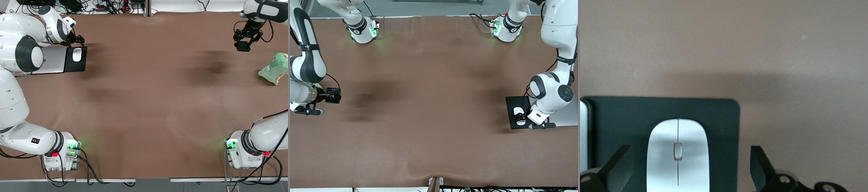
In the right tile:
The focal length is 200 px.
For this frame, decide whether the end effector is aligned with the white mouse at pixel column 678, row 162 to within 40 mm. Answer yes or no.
Yes
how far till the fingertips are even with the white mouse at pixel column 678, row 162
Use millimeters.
25
